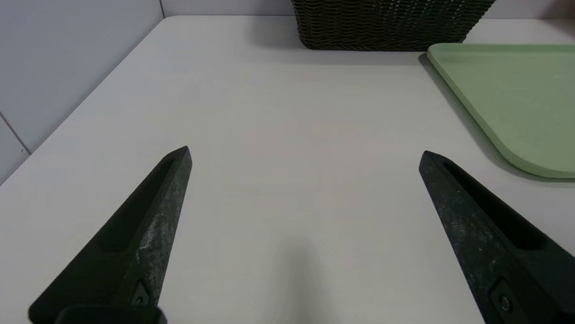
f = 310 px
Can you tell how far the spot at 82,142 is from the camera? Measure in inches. 11.5 inches
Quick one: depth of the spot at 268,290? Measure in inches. 7.2 inches
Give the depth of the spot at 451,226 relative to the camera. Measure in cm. 10.1 centimetres
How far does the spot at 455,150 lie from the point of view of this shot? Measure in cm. 28.4 centimetres
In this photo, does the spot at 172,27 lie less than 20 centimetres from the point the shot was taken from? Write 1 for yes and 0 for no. 0
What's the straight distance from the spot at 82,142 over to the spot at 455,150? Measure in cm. 35.2 centimetres
